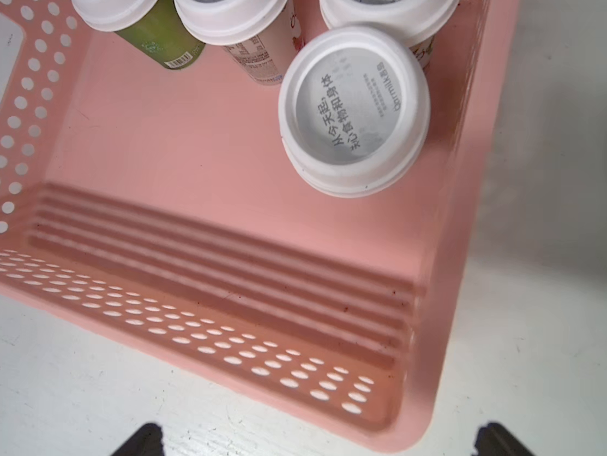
(1) Suppose you stand behind the camera facing the same way. Which shoulder, right or left, is the pink basket at pixel [121, 201] farther from?
Solution: right
(2) Which side of the pink basket at pixel [121, 201] do I nudge, right or left, so it ends up closer to the middle of the image?
Solution: left
